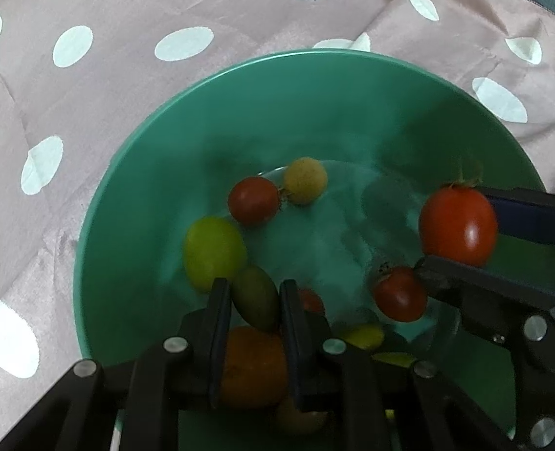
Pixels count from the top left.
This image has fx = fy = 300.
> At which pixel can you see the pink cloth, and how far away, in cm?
x=110, y=99, 25.2 centimeters
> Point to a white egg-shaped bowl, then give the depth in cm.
Can't see any white egg-shaped bowl.
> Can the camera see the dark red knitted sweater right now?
No.
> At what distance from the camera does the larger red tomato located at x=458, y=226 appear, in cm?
8.3 centimeters.
